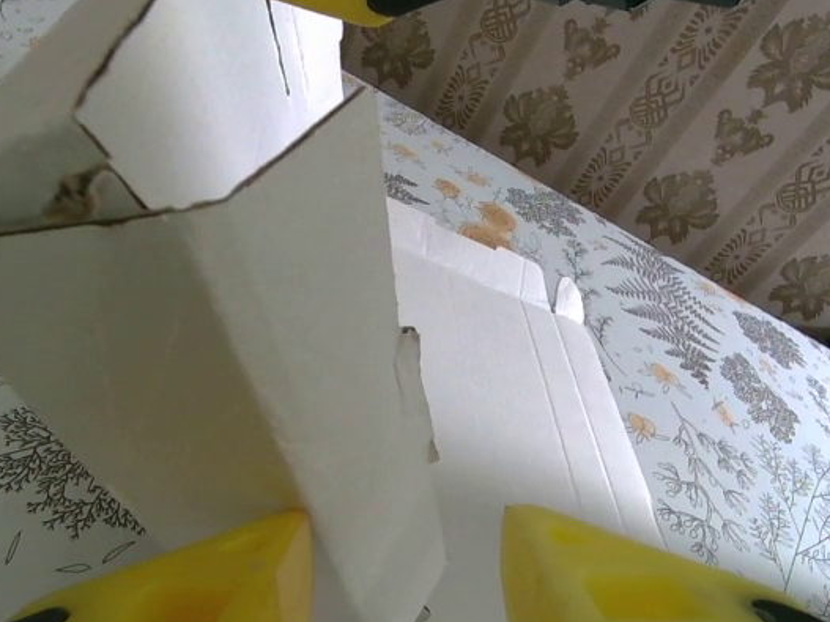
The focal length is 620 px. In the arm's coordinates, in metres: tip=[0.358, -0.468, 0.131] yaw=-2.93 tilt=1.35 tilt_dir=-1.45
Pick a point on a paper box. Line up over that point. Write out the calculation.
Paper box: at (205, 337)
Spot straight below the gripper: (353, 613)
Offset right in the image: about -0.036 m
Offset up in the image: about -0.005 m, ignoring height (the point only appears above the landing spot because of the viewpoint)
Image right, in the arm's axes = (cos(yaw), sin(yaw)) = (cos(-2.93), sin(-2.93)) = (-0.978, -0.210)
Image up, in the arm's axes = (-sin(yaw), cos(yaw)) = (0.210, -0.978)
Move = offset right * image right + offset up * image up = -0.036 * (-0.978, -0.210) + (-0.005) * (0.210, -0.978) = (0.034, 0.012) m
New position = tip + move = (0.358, -0.468) + (0.034, 0.012) = (0.392, -0.456) m
Length of the move = sqrt(0.034^2 + 0.012^2) = 0.036 m
Lined up before moving (within 0.02 m)? 0.036 >= 0.02, so no
